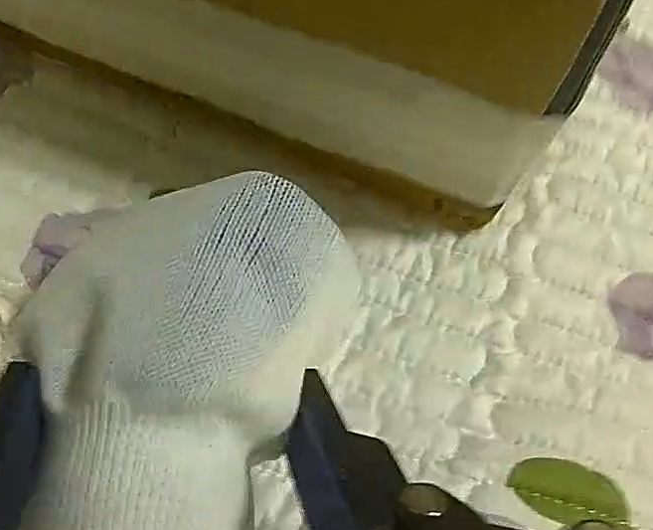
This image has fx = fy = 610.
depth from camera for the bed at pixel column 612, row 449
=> about 15.1 centimeters
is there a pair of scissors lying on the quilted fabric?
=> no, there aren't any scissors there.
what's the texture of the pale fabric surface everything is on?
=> it's quilted, with puffy stitched rows.
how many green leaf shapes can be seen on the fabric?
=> just one
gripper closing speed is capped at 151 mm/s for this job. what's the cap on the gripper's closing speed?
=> 151 mm/s
